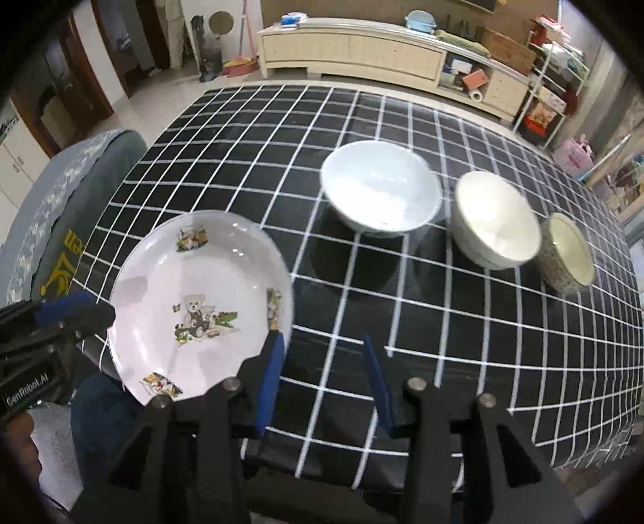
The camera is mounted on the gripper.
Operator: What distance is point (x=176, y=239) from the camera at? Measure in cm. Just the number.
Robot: 22.1
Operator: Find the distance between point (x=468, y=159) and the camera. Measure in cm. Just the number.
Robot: 31.0
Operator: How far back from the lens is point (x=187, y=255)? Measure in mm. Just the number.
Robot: 227
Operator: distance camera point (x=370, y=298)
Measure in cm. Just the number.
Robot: 22.7
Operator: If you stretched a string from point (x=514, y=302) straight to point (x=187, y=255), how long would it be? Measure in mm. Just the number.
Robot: 365
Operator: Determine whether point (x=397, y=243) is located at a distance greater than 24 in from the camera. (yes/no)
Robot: no
